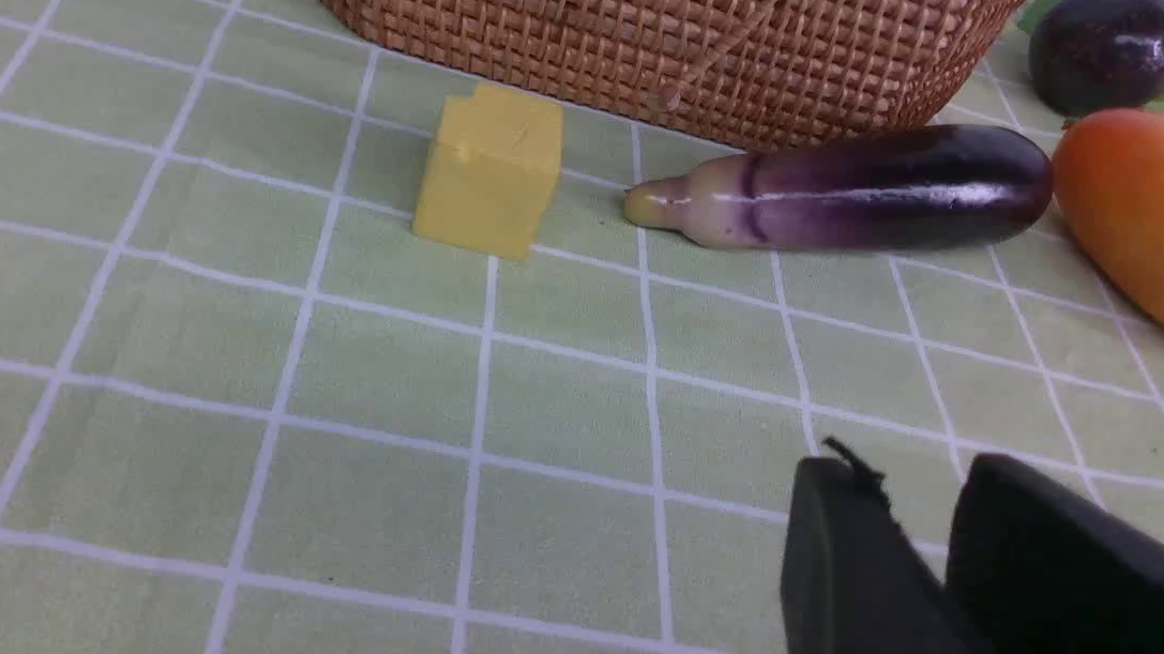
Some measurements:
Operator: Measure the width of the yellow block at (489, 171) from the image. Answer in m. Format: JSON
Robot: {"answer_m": 0.035}
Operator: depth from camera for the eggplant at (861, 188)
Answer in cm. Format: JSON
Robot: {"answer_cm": 30.4}
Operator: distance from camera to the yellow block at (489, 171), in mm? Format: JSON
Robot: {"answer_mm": 259}
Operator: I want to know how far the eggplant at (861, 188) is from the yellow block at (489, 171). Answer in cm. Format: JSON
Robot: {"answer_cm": 12.3}
